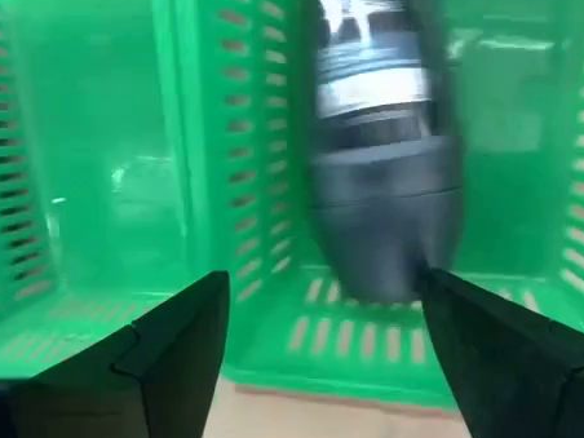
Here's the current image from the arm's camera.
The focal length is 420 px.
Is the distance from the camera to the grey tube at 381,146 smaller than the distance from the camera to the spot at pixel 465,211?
Yes.
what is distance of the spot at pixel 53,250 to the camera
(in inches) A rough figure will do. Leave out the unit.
7
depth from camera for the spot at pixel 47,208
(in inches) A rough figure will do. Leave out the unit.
7
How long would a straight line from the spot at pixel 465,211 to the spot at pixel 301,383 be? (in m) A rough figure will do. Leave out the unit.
0.08
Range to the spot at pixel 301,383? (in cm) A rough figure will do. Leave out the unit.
11
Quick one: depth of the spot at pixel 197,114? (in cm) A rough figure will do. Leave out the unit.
10
